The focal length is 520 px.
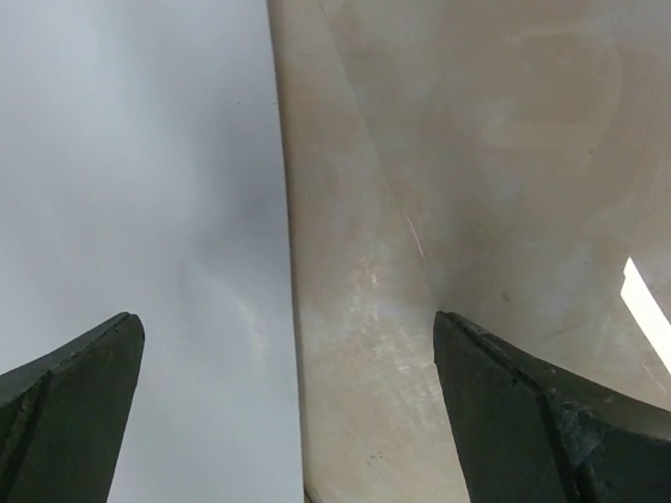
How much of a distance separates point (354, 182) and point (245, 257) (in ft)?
0.146

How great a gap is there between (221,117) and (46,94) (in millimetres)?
72

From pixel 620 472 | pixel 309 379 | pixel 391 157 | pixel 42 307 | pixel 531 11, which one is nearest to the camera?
pixel 620 472

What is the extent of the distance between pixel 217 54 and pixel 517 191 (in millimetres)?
94

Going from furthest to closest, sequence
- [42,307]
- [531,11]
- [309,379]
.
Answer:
[42,307], [309,379], [531,11]

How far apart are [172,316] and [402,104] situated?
0.109 metres

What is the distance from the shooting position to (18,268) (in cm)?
20.5

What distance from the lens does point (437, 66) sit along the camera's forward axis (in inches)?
5.33

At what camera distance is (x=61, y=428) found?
0.092m

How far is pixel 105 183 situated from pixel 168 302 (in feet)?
0.158

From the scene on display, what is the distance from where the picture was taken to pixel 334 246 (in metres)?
0.159

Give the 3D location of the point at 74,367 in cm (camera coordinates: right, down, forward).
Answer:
(-5.2, 2.3, 9.8)

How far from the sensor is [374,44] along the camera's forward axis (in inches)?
5.45

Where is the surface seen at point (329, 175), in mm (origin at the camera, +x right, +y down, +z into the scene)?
(-2, -22, 153)

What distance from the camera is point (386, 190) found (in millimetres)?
149

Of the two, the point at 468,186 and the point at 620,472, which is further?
the point at 468,186

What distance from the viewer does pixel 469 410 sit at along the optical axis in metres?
0.126

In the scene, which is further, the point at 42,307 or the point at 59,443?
the point at 42,307

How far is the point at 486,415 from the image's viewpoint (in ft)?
0.380

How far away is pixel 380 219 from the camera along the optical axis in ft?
0.499

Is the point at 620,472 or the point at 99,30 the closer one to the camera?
the point at 620,472

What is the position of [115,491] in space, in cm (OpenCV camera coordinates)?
(-10.1, 11.0, 22.5)

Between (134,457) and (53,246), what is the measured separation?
96 mm
